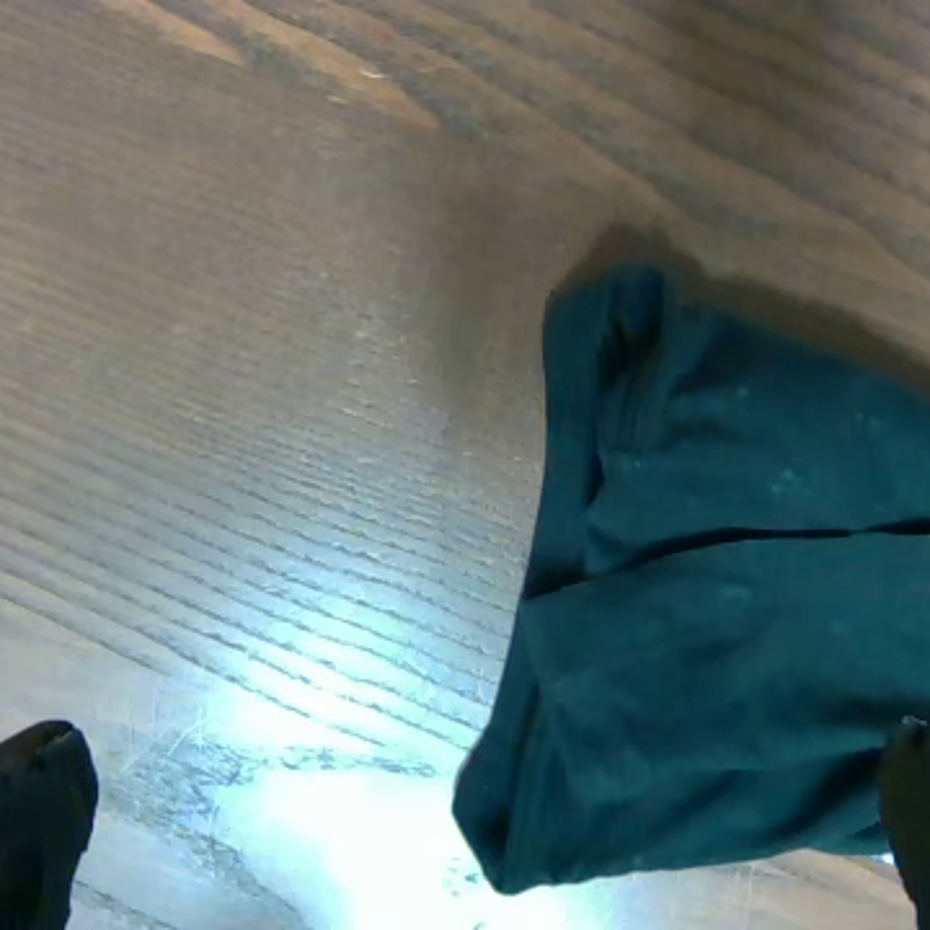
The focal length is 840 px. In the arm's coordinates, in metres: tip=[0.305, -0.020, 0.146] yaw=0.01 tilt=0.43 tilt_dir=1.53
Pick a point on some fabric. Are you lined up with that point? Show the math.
Fabric: at (830, 567)
Spot straight below the gripper: (475, 566)
Gap right in the image ~ 0.104 m
Gap up in the image ~ 0.001 m
Image right, in the arm's axes = (cos(yaw), sin(yaw)) = (cos(0.01), sin(0.01)) = (1.000, 0.010)
Image up, in the arm's axes = (-sin(yaw), cos(yaw)) = (-0.010, 1.000)
Move = gap right * image right + gap up * image up = 0.104 * (1.000, 0.010) + 0.001 * (-0.010, 1.000) = (0.104, 0.002) m
New position = tip + move = (0.305, -0.020) + (0.104, 0.002) = (0.409, -0.018) m
Length of the move = sqrt(0.104**2 + 0.002**2) = 0.104 m
Lined up (within 0.02 m)? 0.104 >= 0.02, so no
